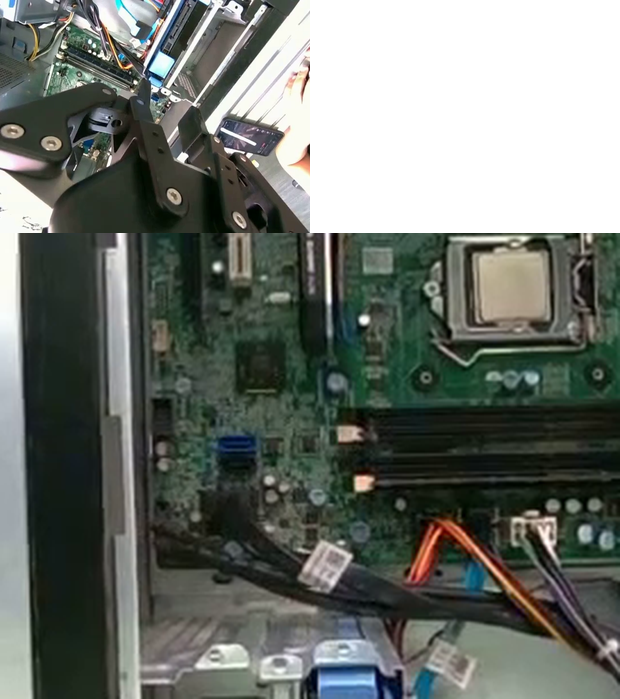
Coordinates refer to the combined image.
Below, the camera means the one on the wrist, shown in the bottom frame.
Q: In the actual world, the surface at [296, 556] is how far from the processor socket at pixel [507, 284]?
A: 0.156 metres
Q: In the actual world, the surface at [584, 443] is how far from the surface at [182, 339]?
A: 0.178 metres
Q: In the actual world, the surface at [387, 638] is how far from the surface at [511, 413]?
A: 0.118 metres
Q: In the actual world, the surface at [494, 518] is how far from the surface at [334, 659]?
A: 0.153 metres
Q: Determine whether the surface at [387, 638] is positioned at a distance of less than 0.14 metres from the camera. Answer yes or no.
A: no
Q: Give the depth of the processor socket at pixel [507, 284] relative to the camera.
A: 0.390 metres
Q: Checking: how far is the surface at [511, 413] from my camera right now?
A: 0.384 metres
Q: How far back from the lens is the surface at [296, 556]?
A: 0.326 metres
